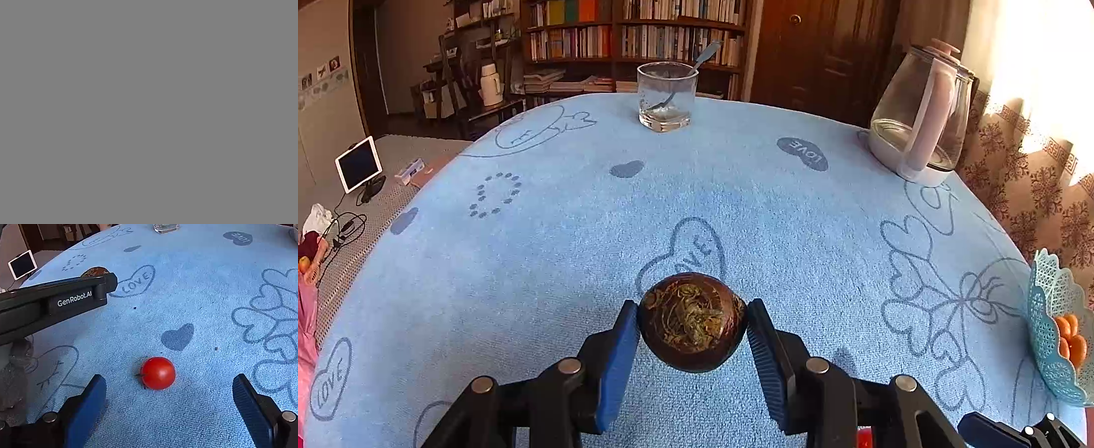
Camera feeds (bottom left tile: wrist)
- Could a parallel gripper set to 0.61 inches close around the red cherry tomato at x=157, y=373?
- no
